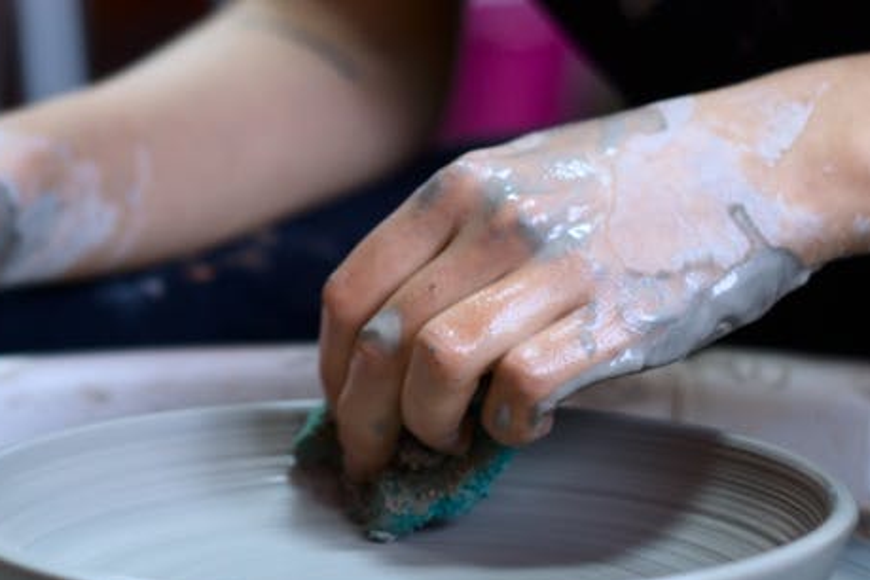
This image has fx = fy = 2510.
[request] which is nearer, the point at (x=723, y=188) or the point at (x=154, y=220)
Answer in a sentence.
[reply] The point at (x=723, y=188) is closest.
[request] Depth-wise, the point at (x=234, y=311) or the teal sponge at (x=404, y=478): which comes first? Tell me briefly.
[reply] Closer: the teal sponge at (x=404, y=478)
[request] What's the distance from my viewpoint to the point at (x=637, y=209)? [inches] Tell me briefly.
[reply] About 25.5 in from the camera.
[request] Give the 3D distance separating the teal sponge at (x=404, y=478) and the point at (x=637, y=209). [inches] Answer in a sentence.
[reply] It comes to 3.8 in.
